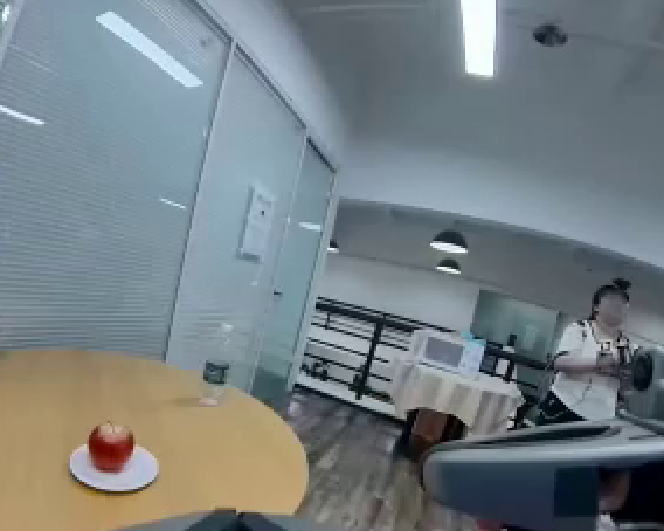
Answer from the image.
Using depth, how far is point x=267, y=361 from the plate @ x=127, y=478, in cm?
254 cm

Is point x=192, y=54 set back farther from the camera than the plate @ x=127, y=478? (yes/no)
yes

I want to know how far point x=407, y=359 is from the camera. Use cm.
265 cm

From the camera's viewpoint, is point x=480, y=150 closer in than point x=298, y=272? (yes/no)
no

